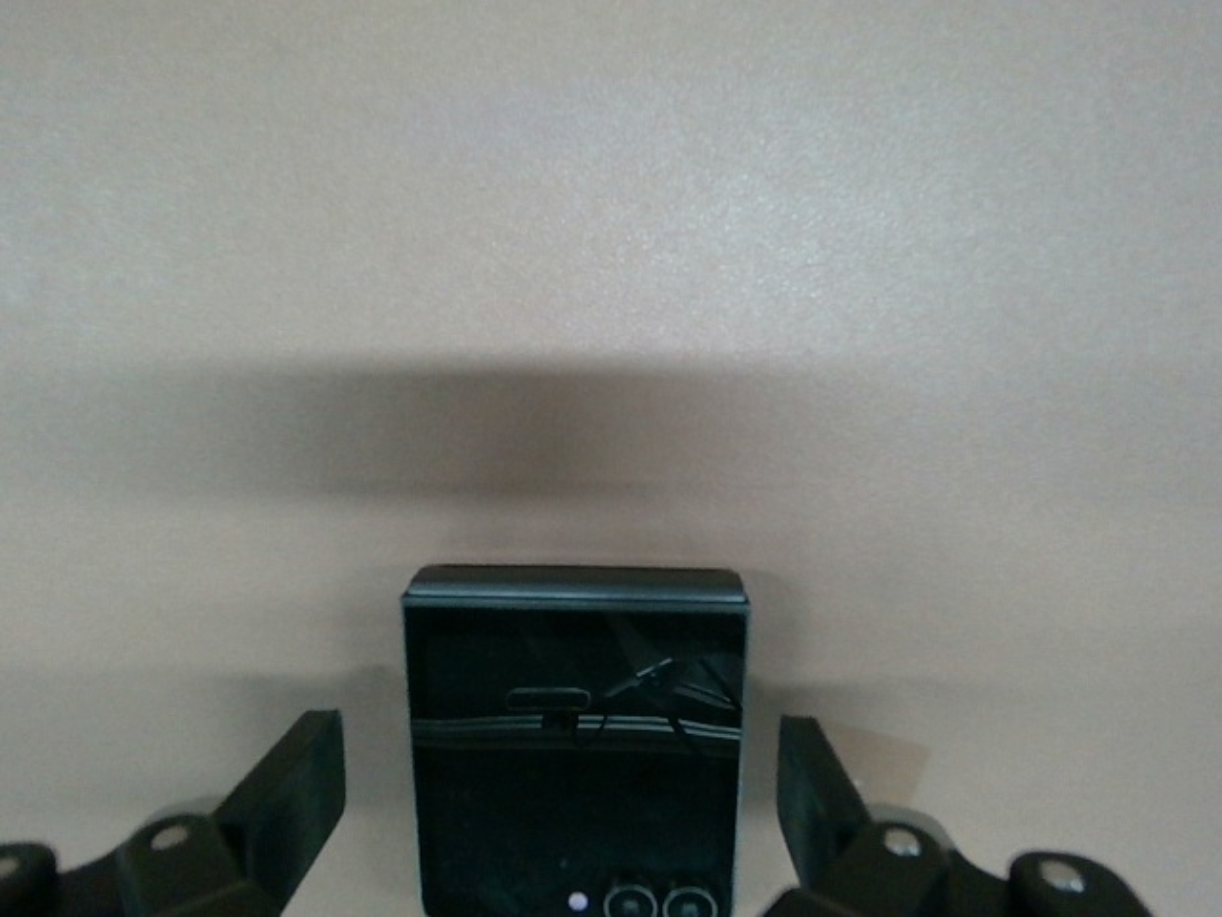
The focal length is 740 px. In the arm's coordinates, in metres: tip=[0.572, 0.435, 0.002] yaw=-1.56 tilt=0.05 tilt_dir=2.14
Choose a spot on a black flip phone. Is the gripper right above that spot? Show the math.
Black flip phone: pixel (571, 734)
Where the gripper would land: (567, 730)
Gap right in the picture ≈ 0.002 m
Gap up in the picture ≈ 0.006 m
Picture right, in the arm's axes = (cos(yaw), sin(yaw)) = (cos(-1.56), sin(-1.56)) = (0.011, -1.000)
Picture up, in the arm's axes = (-sin(yaw), cos(yaw)) = (1.000, 0.011)
Move = gap right * picture right + gap up * picture up = 0.002 * (0.011, -1.000) + 0.006 * (1.000, 0.011) = (0.006, -0.002) m
Target = tip + move = (0.572, 0.435) + (0.006, -0.002) = (0.578, 0.433) m
Length of the move = sqrt(0.006^2 + (-0.002)^2) = 0.006 m
Lined up (within 0.02 m)? 0.006 < 0.02, so yes
